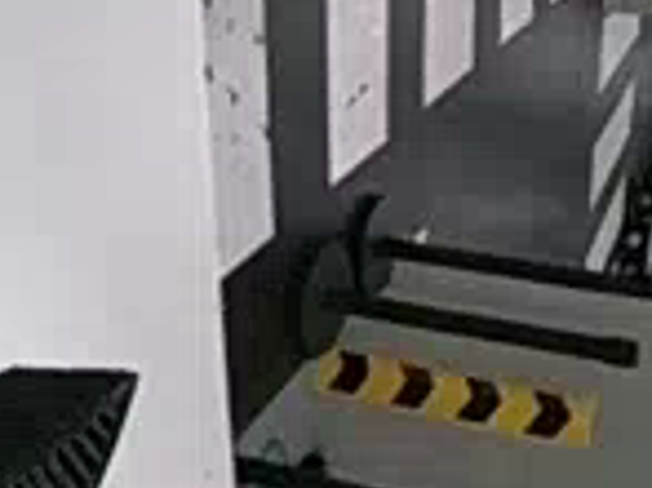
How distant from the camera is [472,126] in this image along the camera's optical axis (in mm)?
3888

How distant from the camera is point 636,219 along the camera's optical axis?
920.1 centimetres

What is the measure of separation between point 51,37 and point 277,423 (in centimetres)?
225.2

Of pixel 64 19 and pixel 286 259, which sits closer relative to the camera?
pixel 64 19

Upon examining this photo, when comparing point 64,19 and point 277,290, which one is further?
point 277,290

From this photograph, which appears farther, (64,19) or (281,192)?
(281,192)

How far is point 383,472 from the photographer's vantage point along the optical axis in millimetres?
2832

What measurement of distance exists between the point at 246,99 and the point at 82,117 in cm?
168.4

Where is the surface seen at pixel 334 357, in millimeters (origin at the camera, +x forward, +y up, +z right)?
(2802, -313, 37)

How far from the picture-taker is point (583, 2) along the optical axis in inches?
221.84

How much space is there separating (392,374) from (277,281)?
1.457 ft

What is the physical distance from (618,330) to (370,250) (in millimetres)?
796

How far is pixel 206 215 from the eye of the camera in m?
0.669

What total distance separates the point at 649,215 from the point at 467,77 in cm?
622.8

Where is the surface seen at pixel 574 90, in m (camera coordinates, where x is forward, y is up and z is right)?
(5.796, 0.948, 1.549)

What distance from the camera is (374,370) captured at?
9.011 feet

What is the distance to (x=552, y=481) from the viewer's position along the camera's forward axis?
2602 millimetres

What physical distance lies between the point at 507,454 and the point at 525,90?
245.8 cm

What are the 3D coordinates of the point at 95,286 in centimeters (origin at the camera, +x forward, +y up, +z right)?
(57.6, -2.2, -12.7)

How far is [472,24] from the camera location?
364.4 centimetres

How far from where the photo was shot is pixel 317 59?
2505 mm
